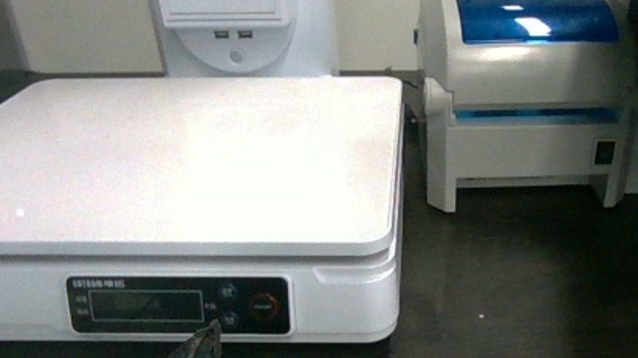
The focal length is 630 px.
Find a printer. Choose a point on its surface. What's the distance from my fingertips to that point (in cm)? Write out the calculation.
Where the fingertips would meet: pixel (466, 344), depth ~ 10.1 cm
Printer: pixel (528, 62), depth ~ 48.6 cm
Forward = object depth - fingertip depth = 48.6 - 10.1 = 38.5 cm
Right of the fingertips ~ 8.3 cm
Down from the fingertips ~ -13.2 cm
Total distance = sqrt(forward**2 + right**2 + down**2) = sqrt(38.5**2 + 8.3**2 + (-13.2)**2) = 41.5 cm
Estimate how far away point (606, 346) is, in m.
0.41
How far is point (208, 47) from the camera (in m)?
0.65
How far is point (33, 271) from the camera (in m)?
0.36
